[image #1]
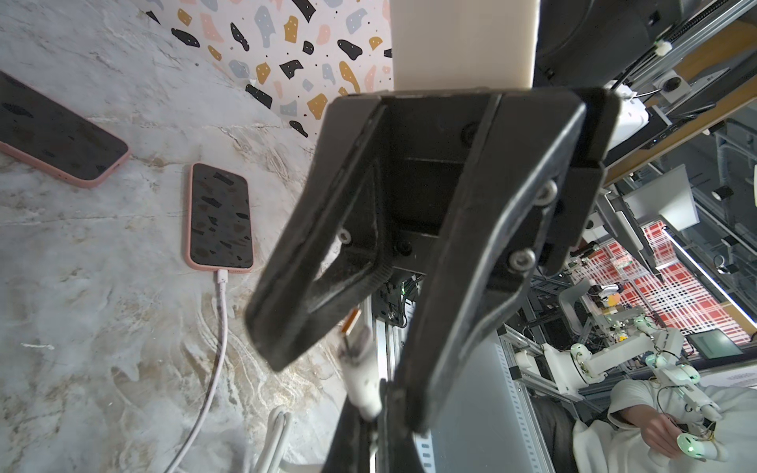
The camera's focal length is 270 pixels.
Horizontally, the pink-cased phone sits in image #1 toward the left.
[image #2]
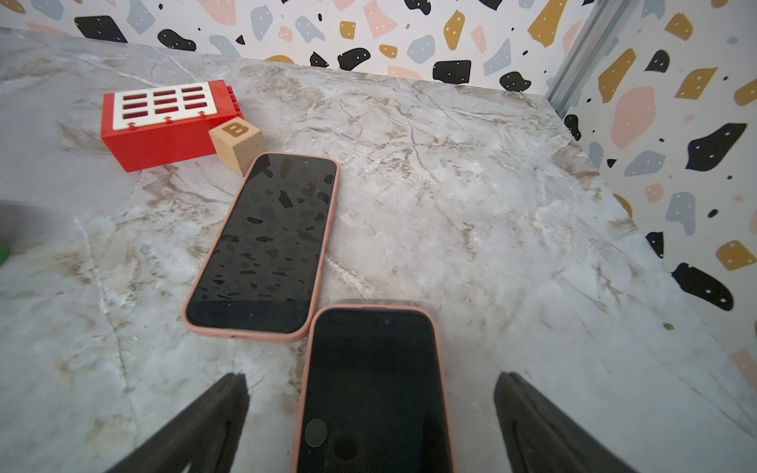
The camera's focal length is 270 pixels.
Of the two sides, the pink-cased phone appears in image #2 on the left.
